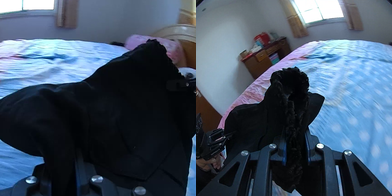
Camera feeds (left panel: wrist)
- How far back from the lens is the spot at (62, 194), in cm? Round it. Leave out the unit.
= 7
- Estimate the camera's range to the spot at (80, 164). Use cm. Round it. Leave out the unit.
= 8
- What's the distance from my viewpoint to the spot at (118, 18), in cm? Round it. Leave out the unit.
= 219
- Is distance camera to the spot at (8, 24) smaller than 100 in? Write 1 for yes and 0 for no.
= 1
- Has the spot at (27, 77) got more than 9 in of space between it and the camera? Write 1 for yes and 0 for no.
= 1
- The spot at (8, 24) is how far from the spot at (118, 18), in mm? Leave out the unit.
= 1797
